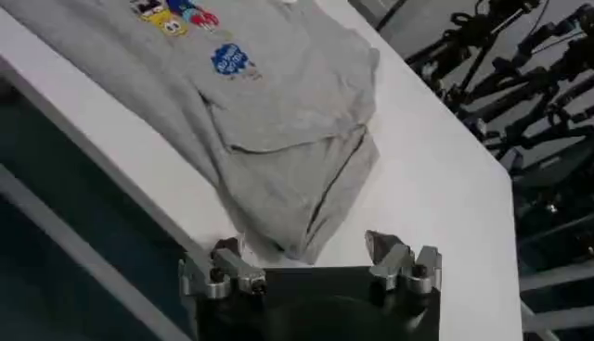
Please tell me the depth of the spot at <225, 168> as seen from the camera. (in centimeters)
28 cm
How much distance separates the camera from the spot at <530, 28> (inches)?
47 in
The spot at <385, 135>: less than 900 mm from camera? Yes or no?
Yes
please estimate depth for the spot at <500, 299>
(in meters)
0.42 m
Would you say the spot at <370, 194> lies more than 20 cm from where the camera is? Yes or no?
Yes
